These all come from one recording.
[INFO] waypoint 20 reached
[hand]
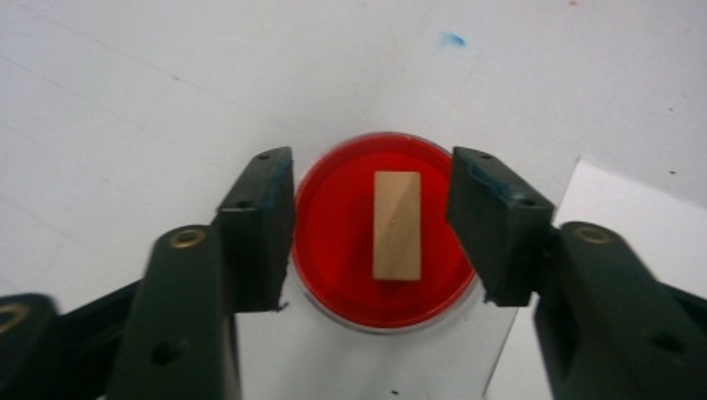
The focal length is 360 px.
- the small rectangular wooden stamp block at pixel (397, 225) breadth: 15 millimeters
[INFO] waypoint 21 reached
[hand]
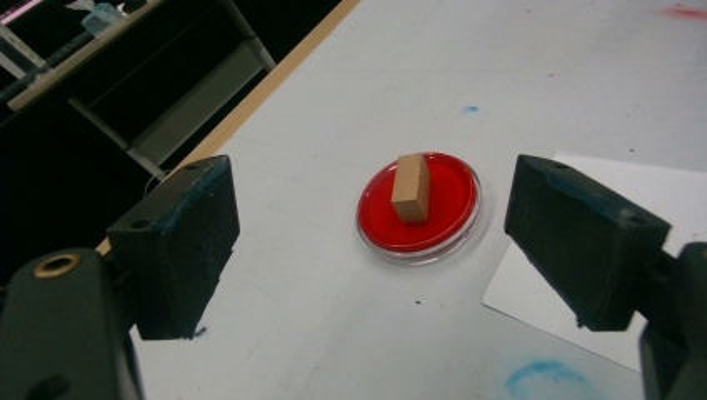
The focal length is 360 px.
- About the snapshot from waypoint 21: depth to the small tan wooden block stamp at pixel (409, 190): 200 millimeters
